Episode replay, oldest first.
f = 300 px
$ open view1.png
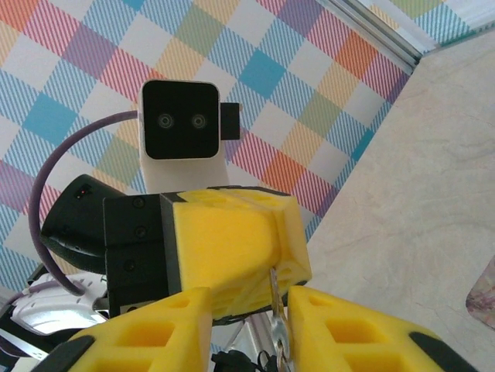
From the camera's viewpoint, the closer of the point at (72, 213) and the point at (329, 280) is the point at (72, 213).
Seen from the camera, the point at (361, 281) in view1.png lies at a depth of 0.498 m.
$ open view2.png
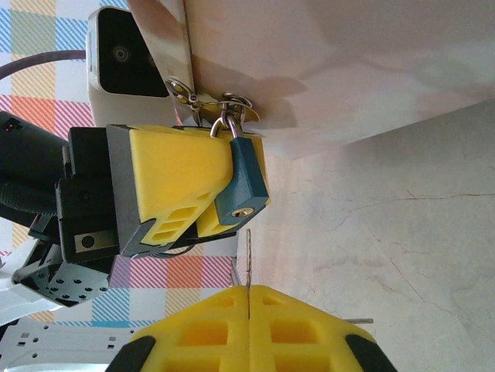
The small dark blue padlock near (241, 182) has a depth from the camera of 0.101 m.
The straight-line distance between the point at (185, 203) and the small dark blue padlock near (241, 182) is 0.021 m.
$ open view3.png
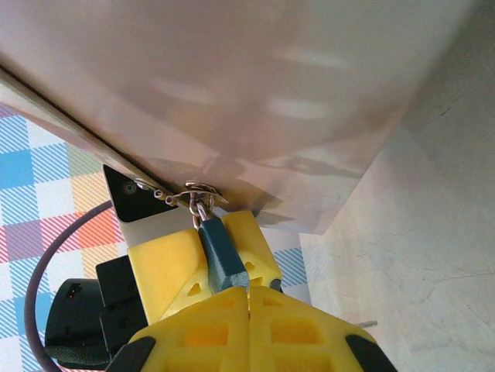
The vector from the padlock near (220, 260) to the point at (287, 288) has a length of 0.670 m.
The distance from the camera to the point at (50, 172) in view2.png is 0.197 m.
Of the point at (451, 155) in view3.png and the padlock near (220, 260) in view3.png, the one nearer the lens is the padlock near (220, 260) in view3.png.
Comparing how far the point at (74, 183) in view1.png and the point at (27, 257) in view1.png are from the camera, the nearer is the point at (74, 183) in view1.png.
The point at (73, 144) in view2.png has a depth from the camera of 0.144 m.
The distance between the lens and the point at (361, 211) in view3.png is 0.286 m.
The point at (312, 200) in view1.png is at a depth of 0.791 m.
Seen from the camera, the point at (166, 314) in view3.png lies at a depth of 0.111 m.
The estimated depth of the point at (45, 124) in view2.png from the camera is 0.670 m.
